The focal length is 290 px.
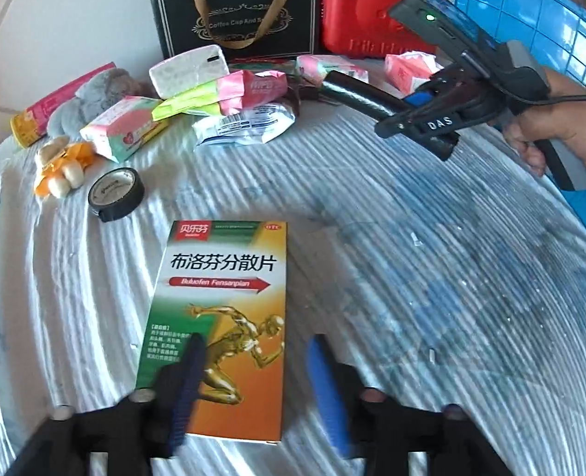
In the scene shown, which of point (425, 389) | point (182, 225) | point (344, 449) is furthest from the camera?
point (182, 225)

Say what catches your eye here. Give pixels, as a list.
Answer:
- black gift bag (239, 15)
- blue crate (541, 20)

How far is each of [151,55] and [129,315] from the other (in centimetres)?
53.3

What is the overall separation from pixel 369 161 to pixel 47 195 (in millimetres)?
368

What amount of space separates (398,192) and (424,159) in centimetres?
8.2

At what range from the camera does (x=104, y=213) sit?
0.215 meters

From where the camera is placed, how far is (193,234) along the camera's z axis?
19.9cm

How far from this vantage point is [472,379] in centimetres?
16.0

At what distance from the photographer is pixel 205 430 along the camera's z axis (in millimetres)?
119

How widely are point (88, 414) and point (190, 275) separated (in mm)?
123

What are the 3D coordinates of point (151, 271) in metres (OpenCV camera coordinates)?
(-0.107, 0.024, 0.196)

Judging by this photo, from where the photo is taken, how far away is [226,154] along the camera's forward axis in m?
0.282

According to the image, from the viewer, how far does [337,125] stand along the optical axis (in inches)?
12.83

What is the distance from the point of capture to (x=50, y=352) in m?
0.146

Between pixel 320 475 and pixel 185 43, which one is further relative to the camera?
pixel 185 43

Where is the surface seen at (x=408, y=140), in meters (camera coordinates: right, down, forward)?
(0.145, -0.123, 0.323)

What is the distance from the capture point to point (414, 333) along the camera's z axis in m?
0.181

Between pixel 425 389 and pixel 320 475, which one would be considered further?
pixel 425 389
